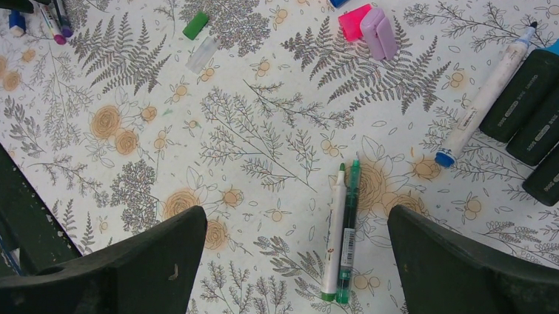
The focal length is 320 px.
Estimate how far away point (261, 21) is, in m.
0.333
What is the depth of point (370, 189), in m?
0.270
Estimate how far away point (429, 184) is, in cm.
25.9
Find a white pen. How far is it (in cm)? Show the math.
Location: (484, 95)
Edges: (440, 165), (532, 27)
Size in the image = √((532 - 440)² + (165 - 27)²) = 166 px
True size ≈ 13.4 cm
Distance = focal length · true size / size in the image = 320 · 13.4 / 166 = 25.8 cm
